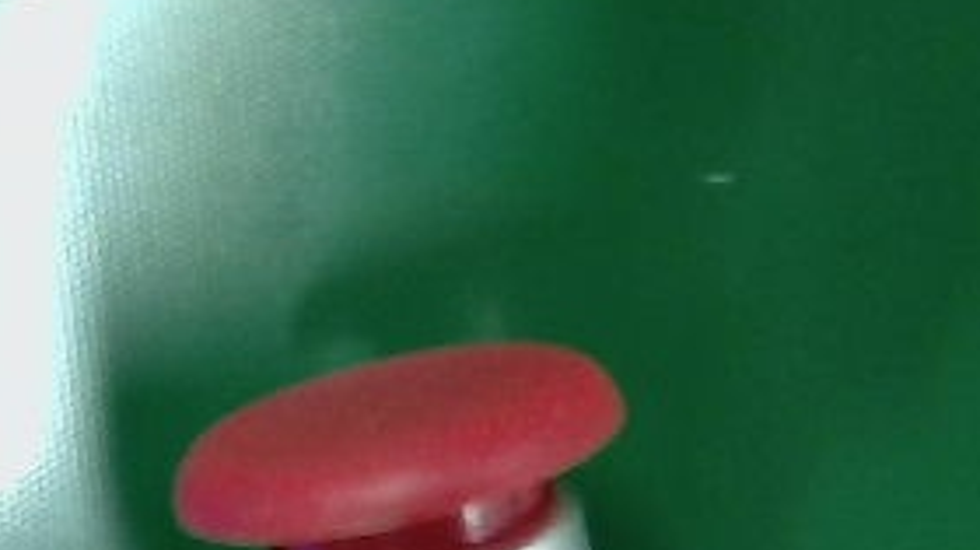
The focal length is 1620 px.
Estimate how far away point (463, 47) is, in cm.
17.5
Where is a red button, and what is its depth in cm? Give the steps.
Pixel: (439, 446)
Edge pixels: (180, 521), (621, 411)
Span in the image = sqrt((621 - 180)^2 + (521 - 411)^2) = 455 px
Physical span: about 4.3 cm
Distance from the camera = focal length * physical span / span in the image = 1620 * 4.3 / 455 = 15.3 cm
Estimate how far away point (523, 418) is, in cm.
14.6
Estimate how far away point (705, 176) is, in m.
0.178
